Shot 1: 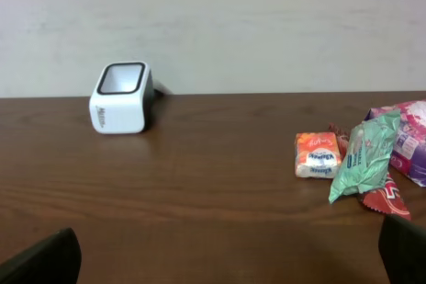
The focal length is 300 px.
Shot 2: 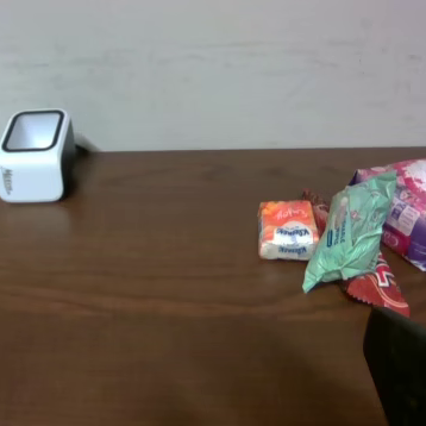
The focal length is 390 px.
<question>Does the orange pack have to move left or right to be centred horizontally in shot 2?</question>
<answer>left</answer>
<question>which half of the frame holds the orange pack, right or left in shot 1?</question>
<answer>right</answer>
